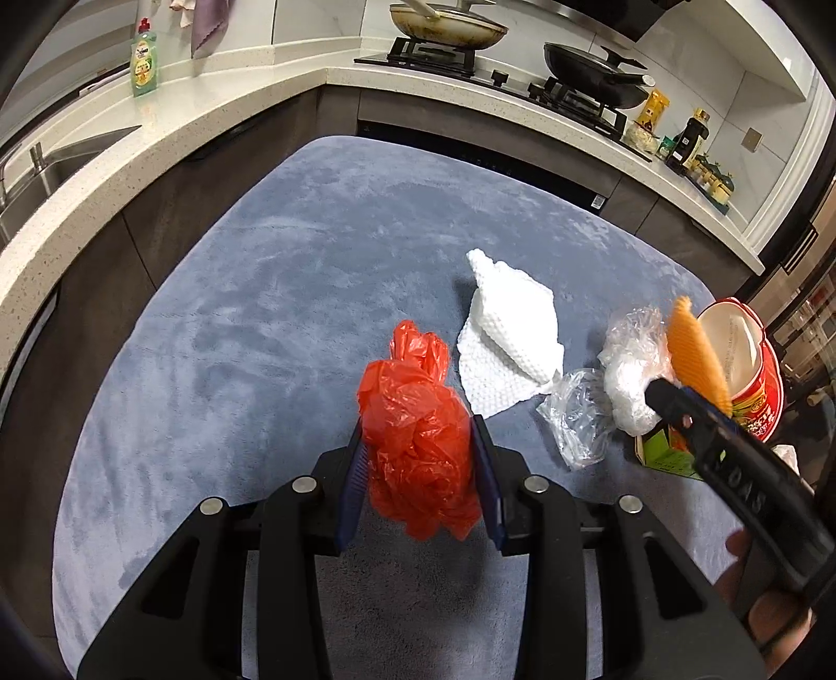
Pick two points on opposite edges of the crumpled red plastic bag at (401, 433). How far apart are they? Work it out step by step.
Real size ≈ 3.7 cm
Endpoints: (363, 438), (471, 425)
Size in pixels = √((471 - 363)² + (438 - 425)²) = 109 px
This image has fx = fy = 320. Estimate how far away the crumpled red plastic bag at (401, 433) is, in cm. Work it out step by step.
Distance = focal length × real size / size in pixels = 320 × 3.7 / 109 = 10.9 cm
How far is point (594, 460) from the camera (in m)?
0.173
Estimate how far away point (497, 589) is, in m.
0.124
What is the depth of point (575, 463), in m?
0.166
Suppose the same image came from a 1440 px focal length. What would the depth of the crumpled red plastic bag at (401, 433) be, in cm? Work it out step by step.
Distance = focal length × real size / size in pixels = 1440 × 3.7 / 109 = 48.9 cm
